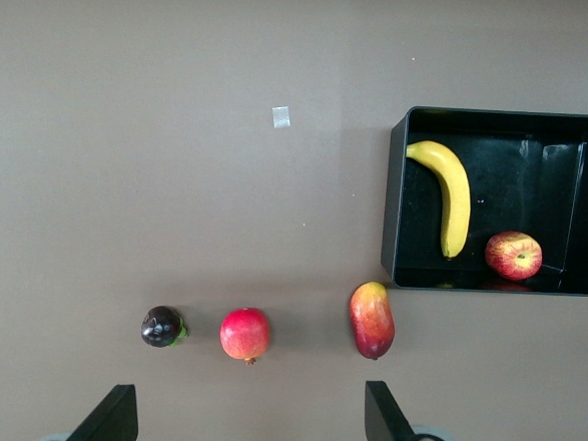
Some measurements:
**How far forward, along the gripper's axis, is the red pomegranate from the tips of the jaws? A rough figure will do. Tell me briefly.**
About 40 cm, forward only.

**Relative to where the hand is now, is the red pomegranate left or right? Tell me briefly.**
Left, that's it.

